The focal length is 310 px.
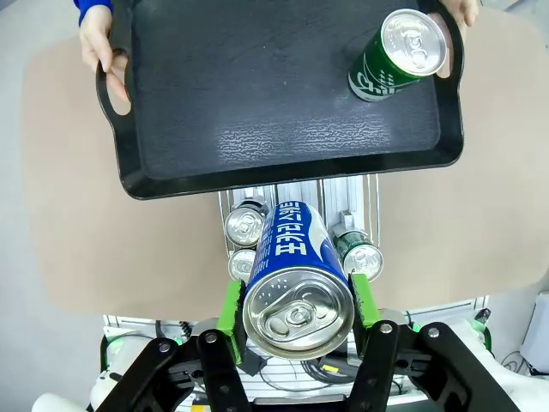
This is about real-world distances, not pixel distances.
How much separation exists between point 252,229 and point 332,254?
25.1 centimetres

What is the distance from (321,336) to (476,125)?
535 millimetres

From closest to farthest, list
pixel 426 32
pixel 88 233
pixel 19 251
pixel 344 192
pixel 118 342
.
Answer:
1. pixel 426 32
2. pixel 344 192
3. pixel 88 233
4. pixel 118 342
5. pixel 19 251

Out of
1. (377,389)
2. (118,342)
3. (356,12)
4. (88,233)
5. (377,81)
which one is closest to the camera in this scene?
(377,389)

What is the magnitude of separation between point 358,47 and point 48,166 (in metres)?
0.617

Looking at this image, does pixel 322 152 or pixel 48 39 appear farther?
pixel 48 39

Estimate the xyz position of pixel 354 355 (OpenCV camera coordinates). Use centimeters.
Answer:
(20.2, 36.6, 70.7)

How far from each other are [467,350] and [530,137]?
2.063 ft

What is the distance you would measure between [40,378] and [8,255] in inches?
42.69

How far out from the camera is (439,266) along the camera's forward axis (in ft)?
1.708

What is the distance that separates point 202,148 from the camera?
1.136ft

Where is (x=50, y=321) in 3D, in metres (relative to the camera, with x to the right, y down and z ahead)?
(-1.503, 0.746, 1.604)

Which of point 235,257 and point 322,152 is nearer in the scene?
point 322,152

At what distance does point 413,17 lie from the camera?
0.177 metres

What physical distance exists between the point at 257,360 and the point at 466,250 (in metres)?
0.553

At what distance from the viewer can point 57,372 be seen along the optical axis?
169.0cm

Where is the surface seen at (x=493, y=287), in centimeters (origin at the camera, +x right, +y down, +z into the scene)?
(45.9, 16.3, 52.2)

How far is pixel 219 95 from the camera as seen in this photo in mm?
333

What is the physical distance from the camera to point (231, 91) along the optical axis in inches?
13.06

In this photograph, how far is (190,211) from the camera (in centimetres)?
52.7

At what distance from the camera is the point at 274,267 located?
131 mm

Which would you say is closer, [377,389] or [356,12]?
[377,389]

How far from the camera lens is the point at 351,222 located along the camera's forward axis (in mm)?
463
